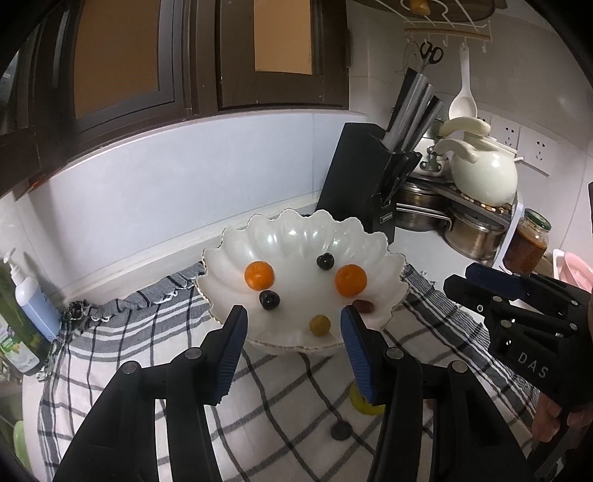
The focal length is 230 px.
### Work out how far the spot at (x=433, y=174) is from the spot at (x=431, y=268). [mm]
211 mm

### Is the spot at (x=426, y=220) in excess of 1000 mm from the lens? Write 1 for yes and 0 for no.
0

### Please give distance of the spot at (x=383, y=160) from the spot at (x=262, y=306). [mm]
273 mm

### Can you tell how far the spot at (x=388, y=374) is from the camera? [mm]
68 mm

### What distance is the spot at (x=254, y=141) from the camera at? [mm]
373 mm

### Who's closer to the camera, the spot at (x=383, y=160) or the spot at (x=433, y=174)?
the spot at (x=383, y=160)

